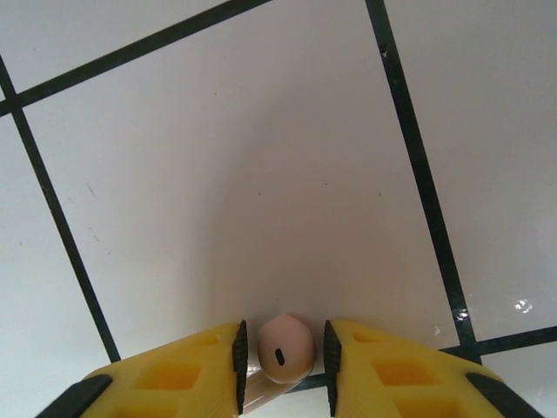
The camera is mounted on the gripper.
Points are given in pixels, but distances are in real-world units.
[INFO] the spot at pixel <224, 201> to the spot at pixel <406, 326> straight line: 2.3 inches
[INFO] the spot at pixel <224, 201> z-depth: 3.6 inches
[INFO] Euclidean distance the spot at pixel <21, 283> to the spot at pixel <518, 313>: 5.6 inches
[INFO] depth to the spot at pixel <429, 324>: 3.5 inches
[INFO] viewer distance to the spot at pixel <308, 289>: 3.6 inches
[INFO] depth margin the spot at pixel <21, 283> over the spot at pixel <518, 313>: 0.9 inches
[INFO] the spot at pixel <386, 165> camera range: 3.3 inches
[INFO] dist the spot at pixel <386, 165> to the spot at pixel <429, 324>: 1.7 inches
